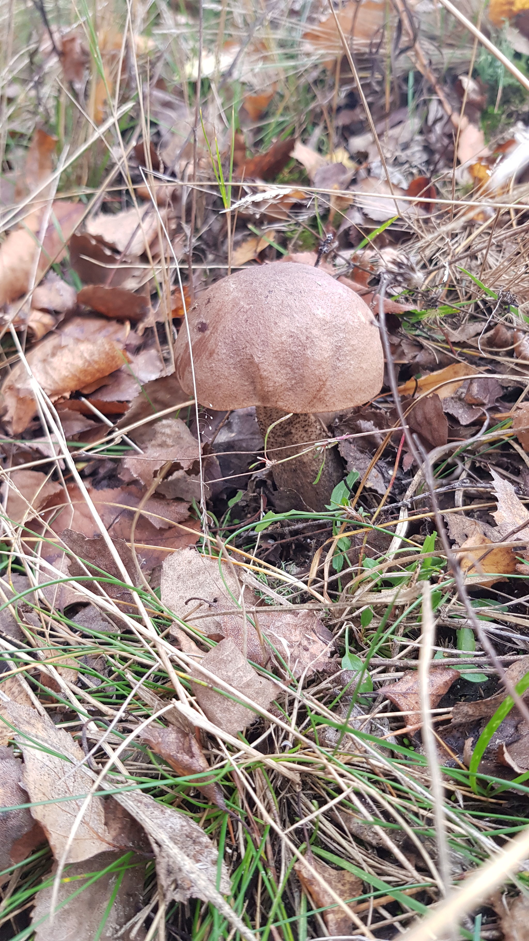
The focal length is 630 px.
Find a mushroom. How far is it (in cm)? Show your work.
Position in the image: (284, 361)
Endpoints: (241, 271), (339, 482)
Size in pixels = √((339 − 241)² + (482 − 271)²) = 233 px
True size ≈ 7.7 cm
Distance = focal length × true size ÷ size in pixels = 630 × 7.7 ÷ 233 = 20.8 cm
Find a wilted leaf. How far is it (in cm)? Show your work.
Position in the image: (219, 597)
Endpoints: (163, 570), (328, 663)
Size in pixels = √((328 − 163)² + (663 − 570)²) = 189 px
True size ≈ 5.9 cm
Distance = focal length × true size ÷ size in pixels = 630 × 5.9 ÷ 189 = 19.7 cm
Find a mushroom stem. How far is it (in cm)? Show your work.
Position in the image: (305, 462)
Endpoints: (262, 406), (328, 502)
Size in pixels = √((328 − 262)² + (502 − 406)²) = 116 px
True size ≈ 4.7 cm
Distance = focal length × true size ÷ size in pixels = 630 × 4.7 ÷ 116 = 25.5 cm
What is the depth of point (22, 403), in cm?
29.6
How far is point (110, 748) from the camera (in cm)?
16.9
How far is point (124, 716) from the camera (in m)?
0.18
